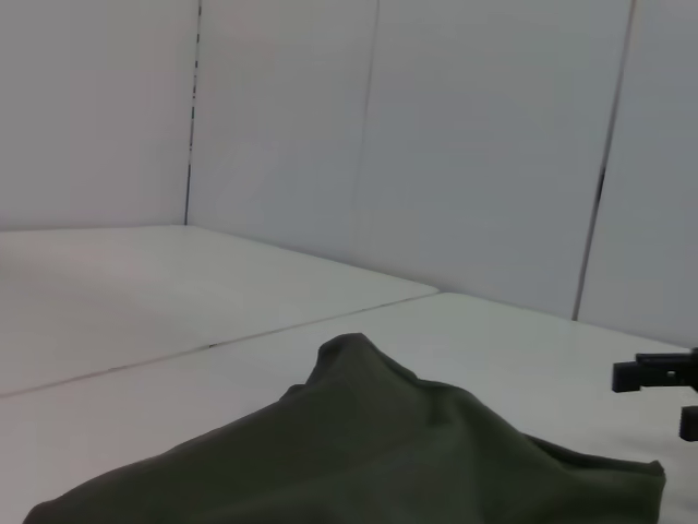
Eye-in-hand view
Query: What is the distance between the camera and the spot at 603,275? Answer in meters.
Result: ~0.862 meters
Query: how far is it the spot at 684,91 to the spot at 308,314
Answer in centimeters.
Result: ~51.1 centimeters
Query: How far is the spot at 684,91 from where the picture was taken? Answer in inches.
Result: ~30.9 inches
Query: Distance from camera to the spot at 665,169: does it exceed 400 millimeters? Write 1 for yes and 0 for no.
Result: 1
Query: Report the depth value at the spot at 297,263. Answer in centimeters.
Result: ~105.0 centimeters
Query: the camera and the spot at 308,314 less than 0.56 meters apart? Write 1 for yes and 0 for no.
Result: 0
